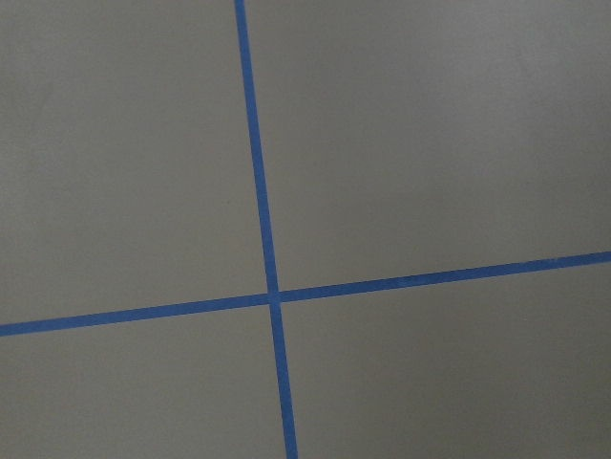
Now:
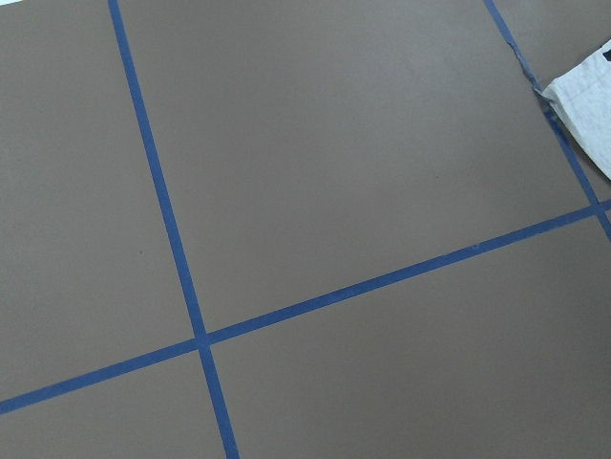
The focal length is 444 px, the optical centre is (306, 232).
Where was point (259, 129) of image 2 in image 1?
[361, 100]
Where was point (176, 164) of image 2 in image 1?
[274, 122]
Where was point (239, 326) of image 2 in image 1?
[310, 291]
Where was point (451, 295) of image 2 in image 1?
[519, 303]
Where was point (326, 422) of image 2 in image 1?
[376, 396]
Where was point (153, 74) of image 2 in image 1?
[265, 24]
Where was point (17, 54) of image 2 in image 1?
out of view
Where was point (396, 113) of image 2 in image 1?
[503, 108]
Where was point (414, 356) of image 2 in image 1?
[471, 353]
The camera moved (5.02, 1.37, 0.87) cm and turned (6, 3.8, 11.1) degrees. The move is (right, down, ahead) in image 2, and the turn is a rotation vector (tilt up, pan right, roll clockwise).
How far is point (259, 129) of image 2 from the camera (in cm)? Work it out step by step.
Match in image 1: (361, 100)
Lens distortion: small
Without the rotation = (361, 100) rotated by (-6, -3.8, -11.1) degrees = (309, 144)
Shift in x = 309 - 259 = 50 px
Pixels from centre = 309 - 306 = 3 px
Depth = (focal length * move right - pixels from centre * move ahead) / shift = (444 * 5.02 - 3 * 0.87) / 50 = (2228.88 - 2.61) / 50 = 2226.27 / 50 = 44.5 cm
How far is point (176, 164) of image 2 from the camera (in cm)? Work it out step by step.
Match in image 1: (274, 122)
Lens distortion: small
Without the rotation = (274, 122) rotated by (-6, -3.8, -11.1) degrees = (229, 180)
Shift in x = 229 - 176 = 53 px
Pixels from centre = 229 - 306 = -77 px
Depth = (focal length * move right - pixels from centre * move ahead) / shift = (444 * 5.02 - (-77) * 0.87) / 53 = (2228.88 - (-66.99)) / 53 = 2295.87 / 53 = 43.3 cm
